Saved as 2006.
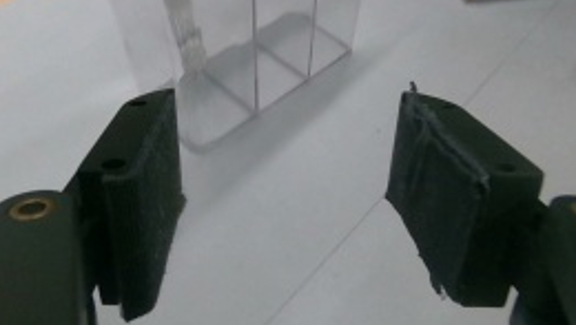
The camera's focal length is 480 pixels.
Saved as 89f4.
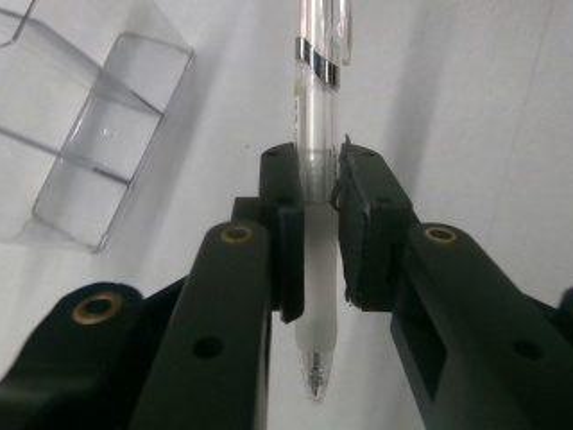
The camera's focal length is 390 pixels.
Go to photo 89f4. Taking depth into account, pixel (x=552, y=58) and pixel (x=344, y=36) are 128 mm apart.
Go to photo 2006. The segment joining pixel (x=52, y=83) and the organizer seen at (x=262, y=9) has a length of 151 mm.
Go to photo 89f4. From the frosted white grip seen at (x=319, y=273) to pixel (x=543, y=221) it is 112 mm.
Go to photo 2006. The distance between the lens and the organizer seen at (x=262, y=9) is 222 mm.
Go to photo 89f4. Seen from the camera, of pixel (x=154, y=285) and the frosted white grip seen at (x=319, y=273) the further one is pixel (x=154, y=285).
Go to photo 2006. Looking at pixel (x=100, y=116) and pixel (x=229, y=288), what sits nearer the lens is pixel (x=229, y=288).
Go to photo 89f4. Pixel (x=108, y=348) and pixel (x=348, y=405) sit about 131 mm from each other.
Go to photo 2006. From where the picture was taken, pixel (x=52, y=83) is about 288 mm away.
